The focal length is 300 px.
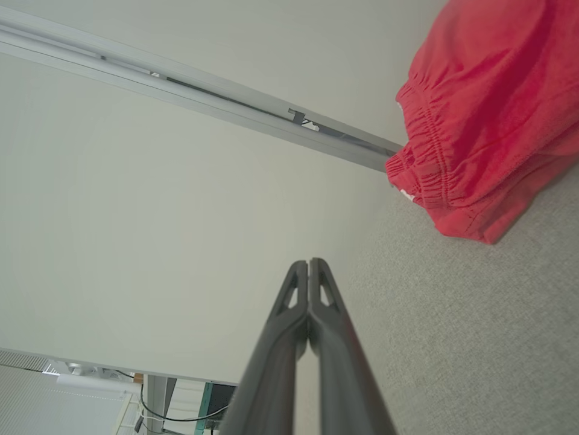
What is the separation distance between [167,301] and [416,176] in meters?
0.856

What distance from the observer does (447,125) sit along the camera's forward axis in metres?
0.166

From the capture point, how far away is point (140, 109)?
56.9 cm

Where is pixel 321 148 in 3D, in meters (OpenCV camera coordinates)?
(0.068, -0.146, 0.630)

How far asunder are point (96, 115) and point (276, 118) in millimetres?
341

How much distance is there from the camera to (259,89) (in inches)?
22.57

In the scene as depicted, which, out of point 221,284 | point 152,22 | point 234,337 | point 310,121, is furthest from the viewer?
point 234,337

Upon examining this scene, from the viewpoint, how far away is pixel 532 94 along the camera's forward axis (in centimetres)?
13.9

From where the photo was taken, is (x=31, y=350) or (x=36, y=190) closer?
(x=36, y=190)

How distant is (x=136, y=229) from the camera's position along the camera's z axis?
2.460 feet

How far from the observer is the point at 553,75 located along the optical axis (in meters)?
0.127

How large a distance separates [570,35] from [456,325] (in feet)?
0.580

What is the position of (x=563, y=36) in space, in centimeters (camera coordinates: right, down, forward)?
(12.7, -8.4, 12.5)

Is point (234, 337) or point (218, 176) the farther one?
point (234, 337)

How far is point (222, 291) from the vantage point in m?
0.859

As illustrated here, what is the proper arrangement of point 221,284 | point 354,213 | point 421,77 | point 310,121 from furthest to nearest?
point 221,284 > point 354,213 > point 310,121 > point 421,77

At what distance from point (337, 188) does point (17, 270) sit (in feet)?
2.887

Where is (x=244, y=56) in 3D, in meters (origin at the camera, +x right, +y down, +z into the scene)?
(-0.079, -0.286, 0.528)

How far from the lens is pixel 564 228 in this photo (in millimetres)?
147

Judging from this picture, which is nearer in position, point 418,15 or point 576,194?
point 576,194

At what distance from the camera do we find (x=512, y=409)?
148mm

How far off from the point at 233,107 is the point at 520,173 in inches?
20.23

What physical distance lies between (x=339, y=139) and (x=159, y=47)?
37.1 cm
